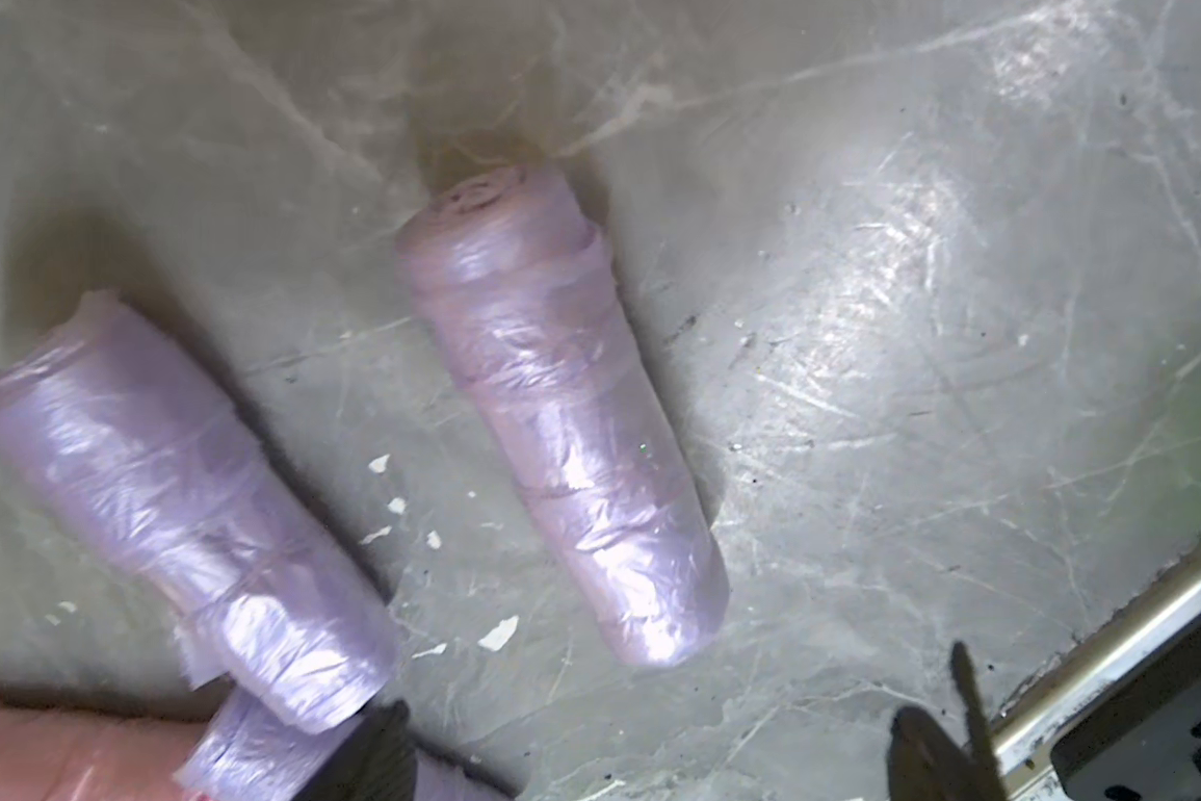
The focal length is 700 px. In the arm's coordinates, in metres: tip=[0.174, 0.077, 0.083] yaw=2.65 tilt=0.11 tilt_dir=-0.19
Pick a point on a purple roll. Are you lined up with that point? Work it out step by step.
Purple roll: at (502, 253)
Going straight down, the gripper lands at: (663, 486)
Offset right in the image: about -0.029 m
Offset up in the image: about 0.046 m
Image right, in the arm's axes = (cos(yaw), sin(yaw)) = (cos(2.65), sin(2.65)) = (-0.882, 0.472)
Image up, in the arm's axes = (-sin(yaw), cos(yaw)) = (-0.472, -0.882)
Move = offset right * image right + offset up * image up = -0.029 * (-0.882, 0.472) + 0.046 * (-0.472, -0.882) = (0.004, -0.054) m
New position = tip + move = (0.174, 0.077) + (0.004, -0.054) = (0.178, 0.023) m
Distance to move = sqrt(0.004^2 + (-0.054)^2) = 0.054 m
Lined up (within 0.02 m)? 0.054 >= 0.02, so no
